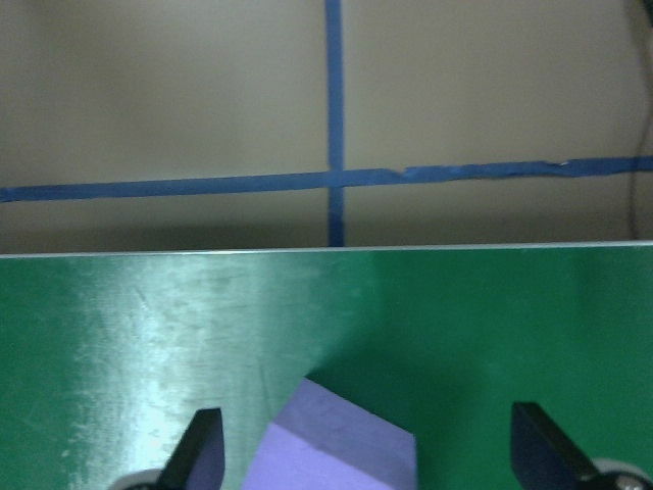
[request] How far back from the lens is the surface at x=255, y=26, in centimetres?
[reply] Its depth is about 29.1 centimetres.
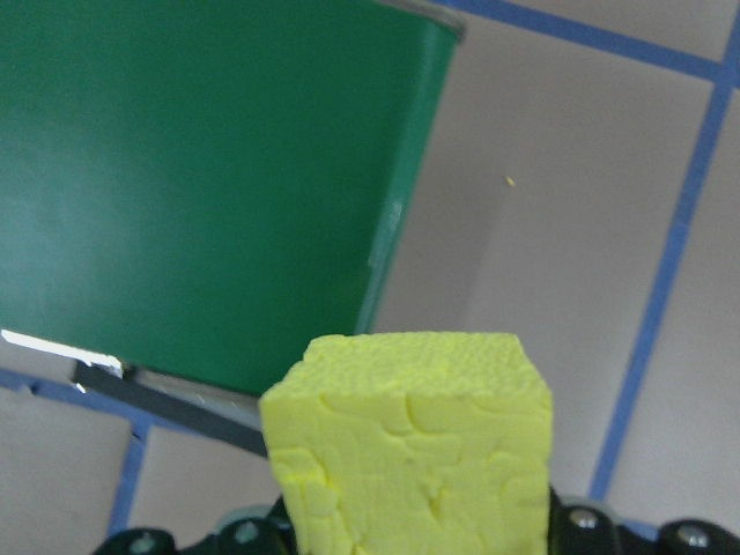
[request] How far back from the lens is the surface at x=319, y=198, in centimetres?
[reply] Its depth is about 20.0 centimetres.
